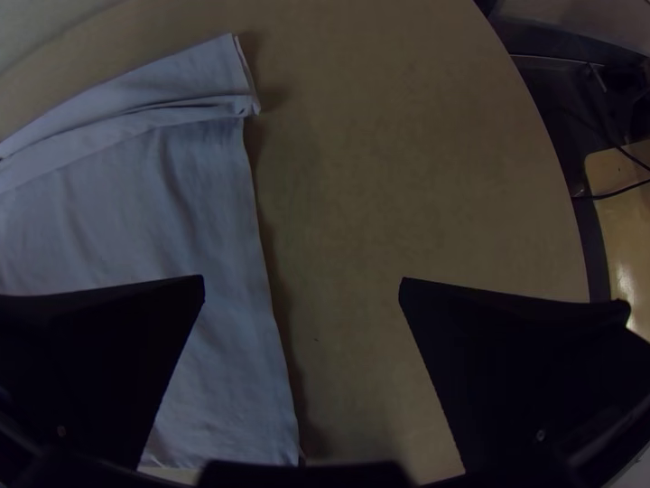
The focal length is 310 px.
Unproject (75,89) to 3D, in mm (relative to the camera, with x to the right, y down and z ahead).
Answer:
(-306, -180, 252)

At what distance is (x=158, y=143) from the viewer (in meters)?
0.24

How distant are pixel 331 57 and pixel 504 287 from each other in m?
0.27

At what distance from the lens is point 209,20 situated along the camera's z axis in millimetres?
266

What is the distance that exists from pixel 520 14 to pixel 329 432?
0.80m

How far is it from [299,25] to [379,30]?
87 millimetres

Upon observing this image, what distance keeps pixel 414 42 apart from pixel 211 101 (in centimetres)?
21.8

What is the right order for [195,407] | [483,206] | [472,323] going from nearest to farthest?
[472,323]
[195,407]
[483,206]

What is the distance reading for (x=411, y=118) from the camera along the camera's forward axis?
0.26m

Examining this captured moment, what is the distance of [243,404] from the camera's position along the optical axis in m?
0.23

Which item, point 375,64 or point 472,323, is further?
point 375,64

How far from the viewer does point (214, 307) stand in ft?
0.77

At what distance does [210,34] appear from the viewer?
0.26m

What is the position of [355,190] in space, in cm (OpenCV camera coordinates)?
(2.5, -4.3, 24.8)

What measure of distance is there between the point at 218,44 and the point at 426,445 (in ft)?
1.41

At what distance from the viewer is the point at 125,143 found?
9.57 inches

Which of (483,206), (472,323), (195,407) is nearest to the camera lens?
(472,323)

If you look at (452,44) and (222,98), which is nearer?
(222,98)

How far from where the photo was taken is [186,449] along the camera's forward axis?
0.22 meters

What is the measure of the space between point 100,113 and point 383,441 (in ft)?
1.38

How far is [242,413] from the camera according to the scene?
22.4 centimetres

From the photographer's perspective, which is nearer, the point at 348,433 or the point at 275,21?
the point at 348,433

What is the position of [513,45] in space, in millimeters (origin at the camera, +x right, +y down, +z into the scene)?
(485, -468, 548)
